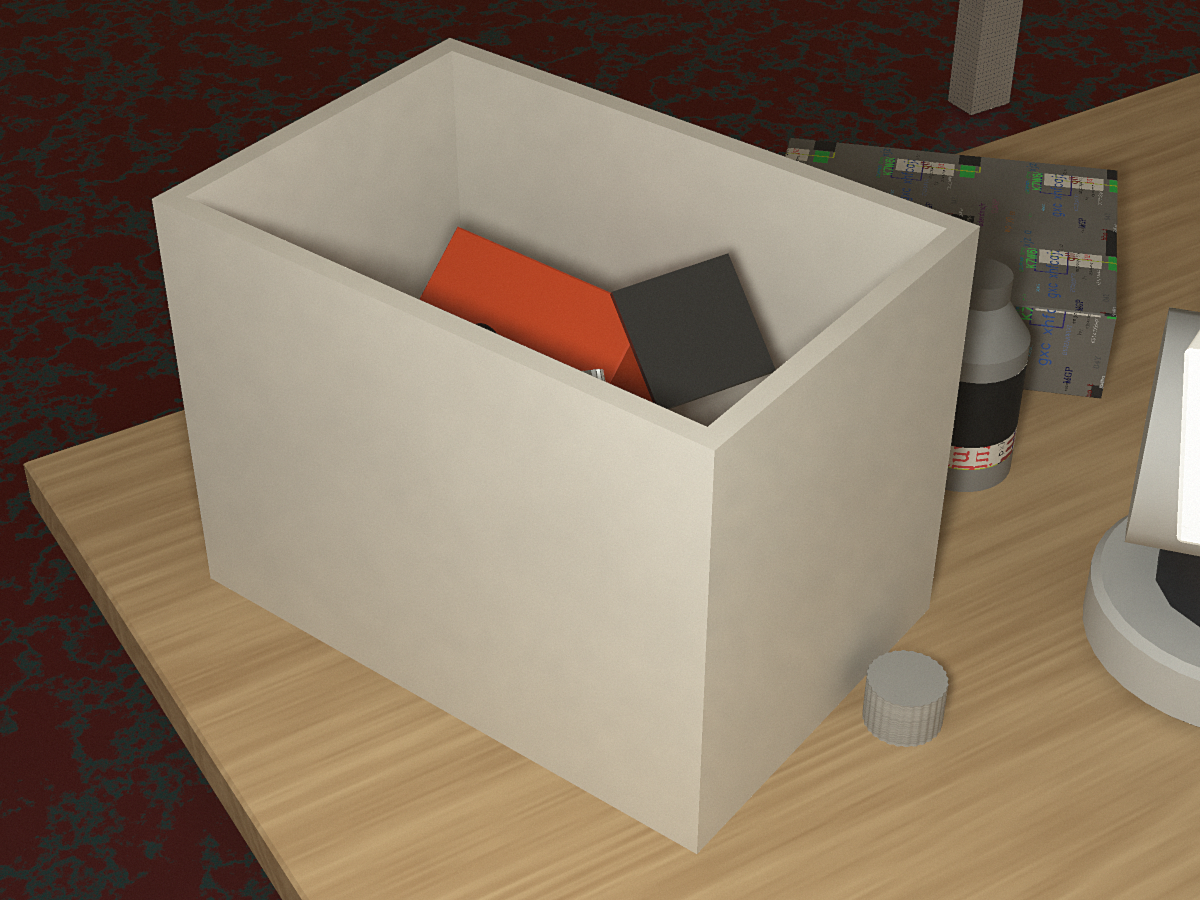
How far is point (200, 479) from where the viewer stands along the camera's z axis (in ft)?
3.205

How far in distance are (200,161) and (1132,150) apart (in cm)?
199.2

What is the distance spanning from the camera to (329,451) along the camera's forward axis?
89.6 centimetres

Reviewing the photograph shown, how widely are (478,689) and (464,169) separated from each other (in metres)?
0.281

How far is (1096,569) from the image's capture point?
0.973 meters

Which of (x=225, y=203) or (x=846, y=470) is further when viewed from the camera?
(x=225, y=203)

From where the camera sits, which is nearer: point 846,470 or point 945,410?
point 846,470

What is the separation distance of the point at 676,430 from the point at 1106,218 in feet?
1.743

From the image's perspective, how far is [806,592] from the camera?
33.98 inches

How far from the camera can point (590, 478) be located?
79.3 cm

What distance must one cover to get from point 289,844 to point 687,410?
300 millimetres

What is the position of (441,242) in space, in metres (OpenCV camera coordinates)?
(-0.083, -0.108, 1.053)

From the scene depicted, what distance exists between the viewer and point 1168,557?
94.6 cm

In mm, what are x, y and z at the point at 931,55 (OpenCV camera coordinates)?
(555, -661, 3378)

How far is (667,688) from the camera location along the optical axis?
829 millimetres

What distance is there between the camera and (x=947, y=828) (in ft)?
2.906

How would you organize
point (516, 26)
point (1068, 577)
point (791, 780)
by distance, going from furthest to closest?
point (516, 26) > point (1068, 577) > point (791, 780)

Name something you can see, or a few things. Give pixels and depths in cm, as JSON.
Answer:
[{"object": "tile", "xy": [692, 332], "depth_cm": 88.0}]
